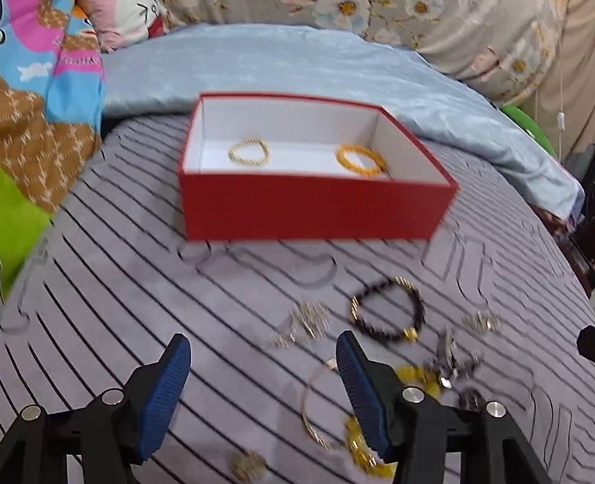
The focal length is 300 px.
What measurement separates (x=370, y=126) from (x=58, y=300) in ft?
1.282

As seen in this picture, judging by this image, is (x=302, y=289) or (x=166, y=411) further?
(x=302, y=289)

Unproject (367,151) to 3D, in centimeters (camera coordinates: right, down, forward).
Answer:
(9.3, -11.7, 37.3)

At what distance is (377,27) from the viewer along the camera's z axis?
0.959m

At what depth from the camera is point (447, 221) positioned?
30.4cm

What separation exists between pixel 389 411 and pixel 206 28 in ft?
3.642

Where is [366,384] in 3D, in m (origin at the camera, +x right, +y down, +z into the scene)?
(0.022, 0.043, 0.082)

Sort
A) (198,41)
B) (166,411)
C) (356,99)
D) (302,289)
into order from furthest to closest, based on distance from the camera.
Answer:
(198,41)
(356,99)
(302,289)
(166,411)

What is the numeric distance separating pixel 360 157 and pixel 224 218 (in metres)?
0.221

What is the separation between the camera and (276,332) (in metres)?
0.187

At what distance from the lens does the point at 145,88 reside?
0.374 meters

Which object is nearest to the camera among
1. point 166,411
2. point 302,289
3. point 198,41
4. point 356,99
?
point 166,411

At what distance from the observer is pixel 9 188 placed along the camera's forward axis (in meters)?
0.207

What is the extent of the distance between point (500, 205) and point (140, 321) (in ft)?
1.500

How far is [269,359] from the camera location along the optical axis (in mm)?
174

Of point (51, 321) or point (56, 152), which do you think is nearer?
point (51, 321)

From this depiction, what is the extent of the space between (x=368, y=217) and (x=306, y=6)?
1.080 meters

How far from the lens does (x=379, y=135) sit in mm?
363

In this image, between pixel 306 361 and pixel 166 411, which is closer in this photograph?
pixel 166 411

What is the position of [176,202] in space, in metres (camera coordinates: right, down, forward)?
(-0.108, -0.037, 0.254)

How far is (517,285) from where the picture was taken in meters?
0.258

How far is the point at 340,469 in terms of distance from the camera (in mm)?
131

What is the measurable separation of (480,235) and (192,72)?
50.7 centimetres
